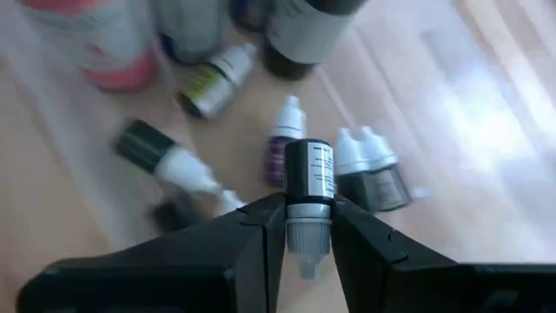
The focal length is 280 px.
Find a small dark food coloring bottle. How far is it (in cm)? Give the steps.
Pixel: (369, 182)
Opposite edges: (356, 141), (379, 210)
Size in pixels = sqrt((379 - 356)^2 + (210 - 141)^2) = 73 px
True size ≈ 4.1 cm
Depth = focal length * true size / size in pixels = 280 * 4.1 / 73 = 15.7 cm
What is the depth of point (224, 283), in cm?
3.6
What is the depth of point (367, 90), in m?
0.182
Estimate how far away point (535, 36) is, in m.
0.232
